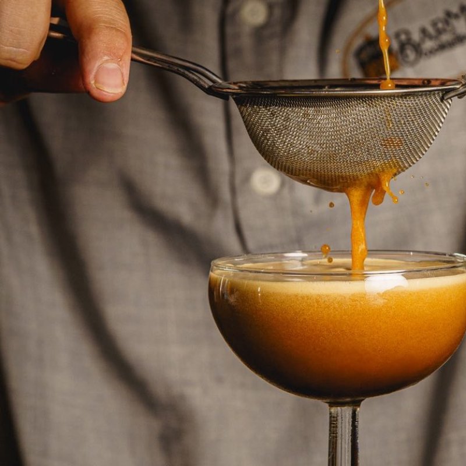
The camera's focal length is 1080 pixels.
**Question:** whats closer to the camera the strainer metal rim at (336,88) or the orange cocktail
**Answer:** orange cocktail

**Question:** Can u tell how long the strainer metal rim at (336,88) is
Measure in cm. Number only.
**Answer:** 9.3

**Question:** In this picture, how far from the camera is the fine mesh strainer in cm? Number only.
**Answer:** 39.8

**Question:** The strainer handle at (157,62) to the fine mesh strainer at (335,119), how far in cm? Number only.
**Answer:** 6.7

